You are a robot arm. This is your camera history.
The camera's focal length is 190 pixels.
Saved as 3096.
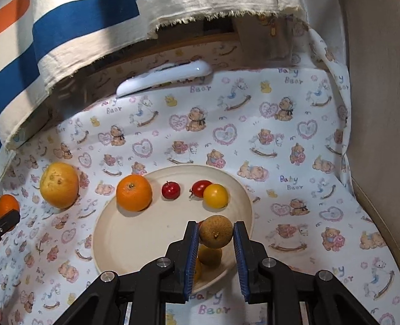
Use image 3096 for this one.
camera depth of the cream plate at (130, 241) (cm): 20.2
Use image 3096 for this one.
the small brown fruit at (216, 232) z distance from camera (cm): 11.7
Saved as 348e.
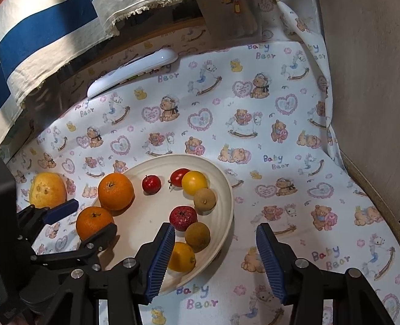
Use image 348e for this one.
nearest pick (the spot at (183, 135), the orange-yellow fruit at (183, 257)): orange-yellow fruit at (183, 257)
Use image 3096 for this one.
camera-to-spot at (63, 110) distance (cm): 27.3
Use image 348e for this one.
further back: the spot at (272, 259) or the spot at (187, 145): spot at (187, 145)
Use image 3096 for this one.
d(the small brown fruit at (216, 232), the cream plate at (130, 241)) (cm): 13.6
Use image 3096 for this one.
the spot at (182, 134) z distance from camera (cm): 27.7
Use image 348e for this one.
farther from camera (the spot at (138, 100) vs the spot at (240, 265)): spot at (138, 100)
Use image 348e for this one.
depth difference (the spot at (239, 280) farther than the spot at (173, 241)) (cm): 2.5
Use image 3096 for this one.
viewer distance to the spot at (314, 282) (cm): 5.7
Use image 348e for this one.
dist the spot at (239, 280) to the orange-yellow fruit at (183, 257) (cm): 5.4
